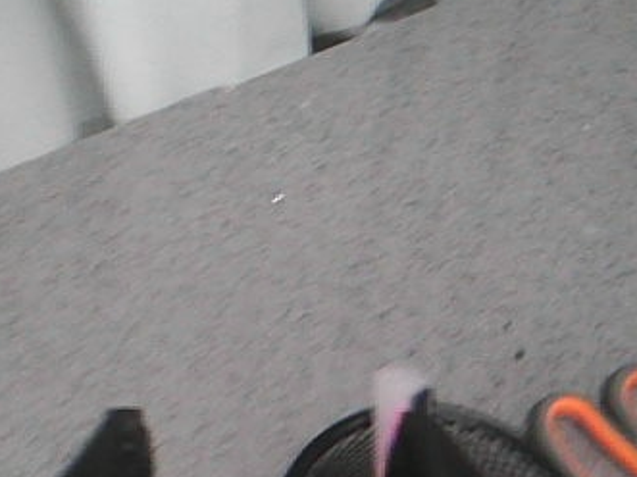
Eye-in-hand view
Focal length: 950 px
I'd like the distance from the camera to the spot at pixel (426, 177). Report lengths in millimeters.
I'd estimate 485 millimeters.
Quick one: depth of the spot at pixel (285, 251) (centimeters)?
I'd say 44.6 centimeters.
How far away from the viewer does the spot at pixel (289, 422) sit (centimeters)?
38.3 centimeters from the camera.
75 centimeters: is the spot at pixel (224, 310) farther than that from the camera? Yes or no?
no
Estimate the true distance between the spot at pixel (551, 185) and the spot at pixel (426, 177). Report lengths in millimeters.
Around 63 millimeters, point to point.
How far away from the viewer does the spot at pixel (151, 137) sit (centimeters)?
About 49.4 centimeters.
